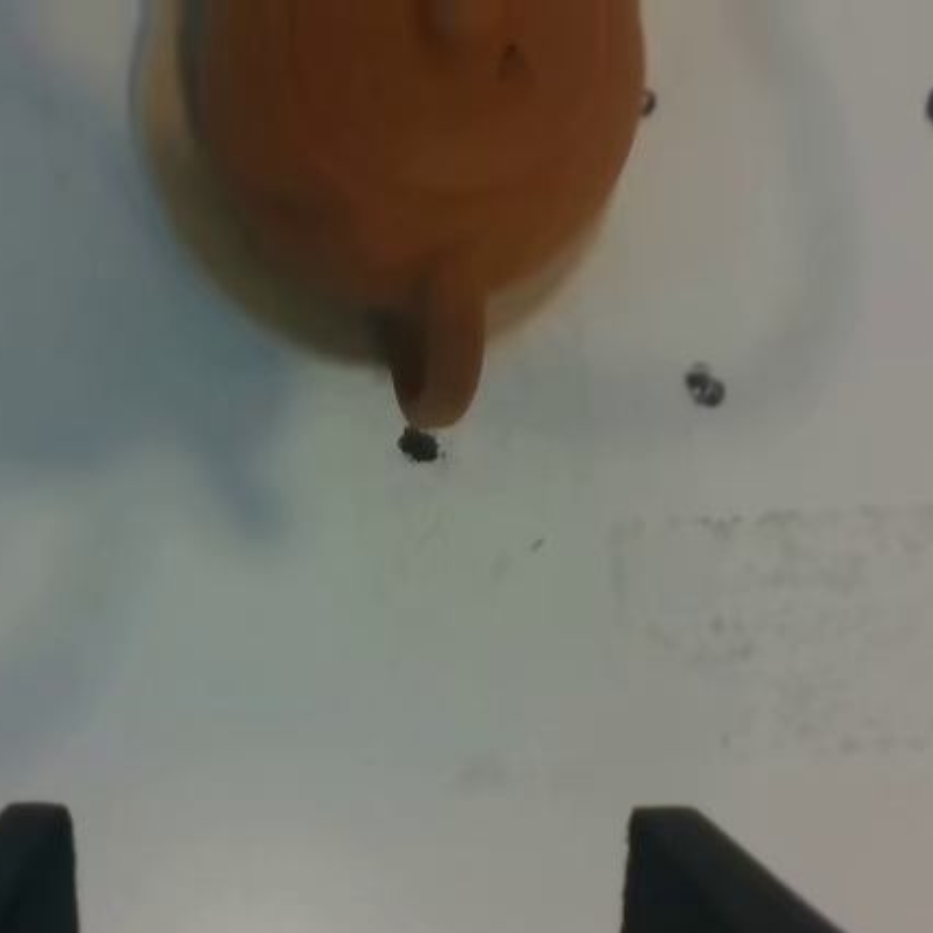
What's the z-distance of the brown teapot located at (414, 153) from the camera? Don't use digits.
Two hundred thirty-one millimetres
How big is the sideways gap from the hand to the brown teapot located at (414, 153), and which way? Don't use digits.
Thirteen millimetres to the right
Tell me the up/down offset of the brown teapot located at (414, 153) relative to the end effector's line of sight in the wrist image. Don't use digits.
Forty-six millimetres up
